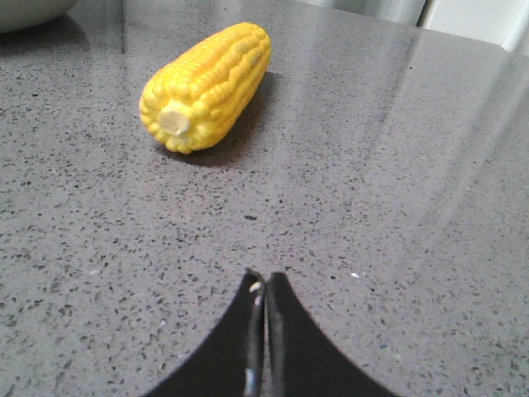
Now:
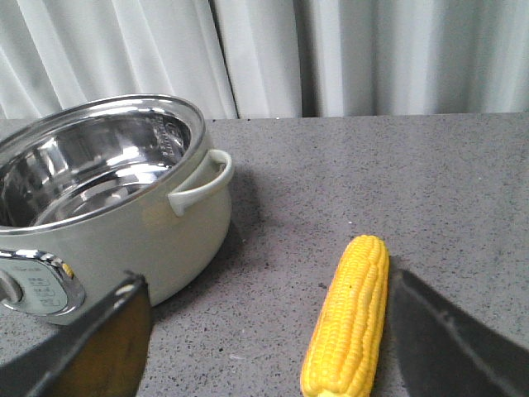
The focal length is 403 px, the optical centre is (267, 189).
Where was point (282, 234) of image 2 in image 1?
[149, 37]
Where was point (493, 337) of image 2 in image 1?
on the gripper
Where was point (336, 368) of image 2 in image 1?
[193, 72]
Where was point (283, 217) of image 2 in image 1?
[154, 27]
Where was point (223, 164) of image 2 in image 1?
out of view
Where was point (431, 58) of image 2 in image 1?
out of view
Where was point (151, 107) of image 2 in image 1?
out of view
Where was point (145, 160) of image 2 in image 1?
out of view
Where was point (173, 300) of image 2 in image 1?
out of view
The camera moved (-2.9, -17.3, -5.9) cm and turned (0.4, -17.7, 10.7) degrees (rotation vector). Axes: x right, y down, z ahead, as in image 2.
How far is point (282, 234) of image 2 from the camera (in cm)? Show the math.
In image 1: (149, 37)
Lens distortion: small
Corrected for the turn = (149, 37) rotated by (-0.4, 17.7, -10.7) degrees = (252, 60)
Disparity in y = 60 - 234 = -174 px
Pixels from centre = 60 - 189 = -129 px
Depth = (focal length · move down - pixels from centre · move ahead) / disparity = (403 · (-17.3) - (-129) · (-5.9)) / (-174) = (-6971.9 - 761.1) / (-174) = -7733 / (-174) = 44.4 cm
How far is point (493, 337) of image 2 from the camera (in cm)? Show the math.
In image 1: it moves with the camera, so can't triangulate
Depth by eye ≈ 7.9 cm
